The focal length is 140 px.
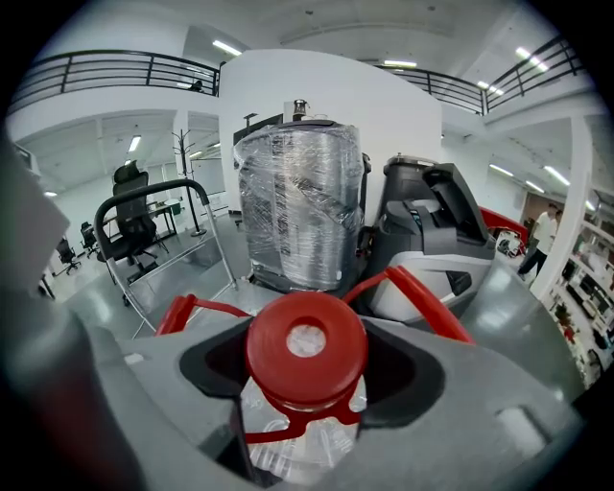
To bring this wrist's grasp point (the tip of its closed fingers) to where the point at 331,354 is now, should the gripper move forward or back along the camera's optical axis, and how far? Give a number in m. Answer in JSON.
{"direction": "back", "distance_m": 0.029}

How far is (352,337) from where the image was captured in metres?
0.081

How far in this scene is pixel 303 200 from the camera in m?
0.615

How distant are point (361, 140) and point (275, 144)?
5.519 feet

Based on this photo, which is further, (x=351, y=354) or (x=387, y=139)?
(x=387, y=139)

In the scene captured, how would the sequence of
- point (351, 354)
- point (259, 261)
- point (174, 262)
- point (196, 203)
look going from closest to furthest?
point (351, 354) < point (174, 262) < point (259, 261) < point (196, 203)

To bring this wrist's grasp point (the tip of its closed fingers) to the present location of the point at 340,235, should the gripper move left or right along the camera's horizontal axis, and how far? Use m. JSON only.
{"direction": "right", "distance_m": 0.160}

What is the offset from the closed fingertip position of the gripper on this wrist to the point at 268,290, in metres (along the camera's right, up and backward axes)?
(-0.236, -0.209, -0.762)

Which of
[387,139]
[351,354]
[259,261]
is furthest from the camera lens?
[387,139]

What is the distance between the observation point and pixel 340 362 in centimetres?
7.5

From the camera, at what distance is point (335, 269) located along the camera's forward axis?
28.88 inches

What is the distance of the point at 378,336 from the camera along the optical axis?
0.254 feet

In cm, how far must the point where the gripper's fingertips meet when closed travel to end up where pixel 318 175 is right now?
58.2

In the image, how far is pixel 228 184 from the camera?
9.692 ft

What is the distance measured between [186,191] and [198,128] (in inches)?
93.91

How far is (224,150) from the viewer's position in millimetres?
2571

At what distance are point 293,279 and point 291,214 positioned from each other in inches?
14.63

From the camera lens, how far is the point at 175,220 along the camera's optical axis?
230.2 cm

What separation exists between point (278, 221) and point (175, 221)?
297.0cm

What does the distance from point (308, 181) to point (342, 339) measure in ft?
1.985

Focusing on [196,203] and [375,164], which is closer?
[375,164]

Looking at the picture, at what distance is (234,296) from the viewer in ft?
2.622

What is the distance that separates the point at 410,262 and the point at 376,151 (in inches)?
70.73

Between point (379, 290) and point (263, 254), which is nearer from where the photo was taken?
point (379, 290)

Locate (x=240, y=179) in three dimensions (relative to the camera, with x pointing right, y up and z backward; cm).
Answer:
(-36.7, 37.4, -71.5)

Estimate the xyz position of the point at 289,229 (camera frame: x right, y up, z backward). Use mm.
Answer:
(-87, 88, -694)

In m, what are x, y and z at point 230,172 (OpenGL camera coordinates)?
(-1.675, 1.664, -2.764)
